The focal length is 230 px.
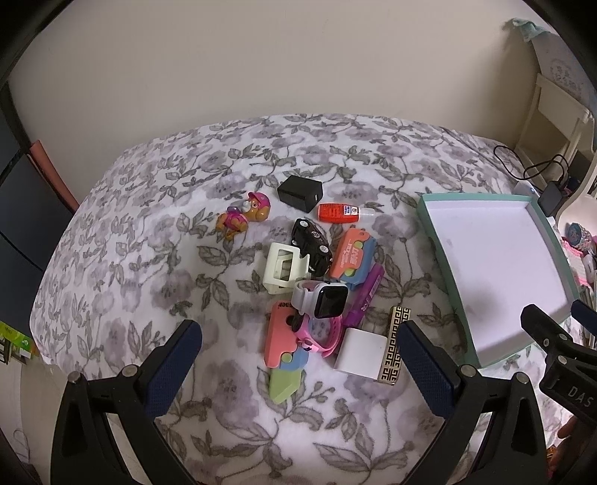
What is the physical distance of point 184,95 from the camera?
47.6 cm

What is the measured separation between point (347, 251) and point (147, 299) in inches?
10.92

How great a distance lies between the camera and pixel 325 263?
0.795ft

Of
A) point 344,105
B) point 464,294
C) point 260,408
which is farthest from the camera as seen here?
point 344,105

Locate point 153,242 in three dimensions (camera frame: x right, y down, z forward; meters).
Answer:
(-0.238, -0.023, 0.326)

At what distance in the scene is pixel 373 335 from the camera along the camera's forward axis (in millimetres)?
197

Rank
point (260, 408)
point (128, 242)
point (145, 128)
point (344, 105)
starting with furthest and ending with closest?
point (145, 128), point (344, 105), point (128, 242), point (260, 408)

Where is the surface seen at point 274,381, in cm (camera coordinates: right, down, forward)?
(-2.2, 11.9, 19.5)

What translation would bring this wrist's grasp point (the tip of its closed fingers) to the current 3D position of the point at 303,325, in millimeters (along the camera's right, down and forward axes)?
(6, 27, 69)

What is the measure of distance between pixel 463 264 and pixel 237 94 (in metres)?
0.622

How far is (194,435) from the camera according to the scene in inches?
6.84

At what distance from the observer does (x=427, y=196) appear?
0.277 meters

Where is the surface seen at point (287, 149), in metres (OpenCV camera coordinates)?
(-0.019, -0.205, 0.405)

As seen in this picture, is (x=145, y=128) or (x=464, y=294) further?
(x=145, y=128)

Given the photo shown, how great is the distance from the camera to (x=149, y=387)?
0.057 metres

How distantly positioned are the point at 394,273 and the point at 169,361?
0.806 feet

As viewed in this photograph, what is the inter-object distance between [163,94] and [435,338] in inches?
32.82

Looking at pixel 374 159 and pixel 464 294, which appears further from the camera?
pixel 374 159

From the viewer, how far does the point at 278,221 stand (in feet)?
1.029

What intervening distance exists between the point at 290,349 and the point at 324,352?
3.5 centimetres

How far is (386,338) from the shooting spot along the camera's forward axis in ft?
0.639

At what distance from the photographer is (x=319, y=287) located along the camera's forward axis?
197 mm

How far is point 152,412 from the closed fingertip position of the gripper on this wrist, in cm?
9.4

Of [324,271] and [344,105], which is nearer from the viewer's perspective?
[324,271]

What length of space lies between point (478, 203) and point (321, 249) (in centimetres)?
28.0

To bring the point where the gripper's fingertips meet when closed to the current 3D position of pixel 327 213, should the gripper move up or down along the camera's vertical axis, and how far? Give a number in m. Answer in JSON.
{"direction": "up", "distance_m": 0.090}

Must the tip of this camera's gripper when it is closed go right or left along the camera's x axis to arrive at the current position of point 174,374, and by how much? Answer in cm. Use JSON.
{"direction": "left", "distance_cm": 5.0}
